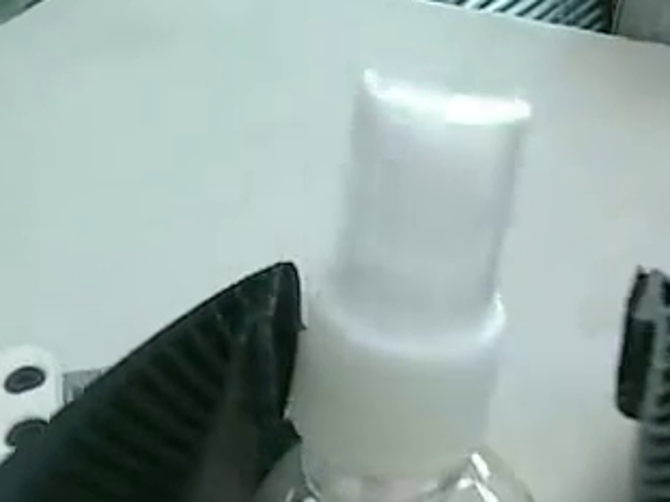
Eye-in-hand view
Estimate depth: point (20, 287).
Roughly 467mm
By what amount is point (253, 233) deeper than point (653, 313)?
Roughly 355mm
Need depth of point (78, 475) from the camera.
Roughly 95mm
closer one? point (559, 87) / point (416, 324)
Point (416, 324)
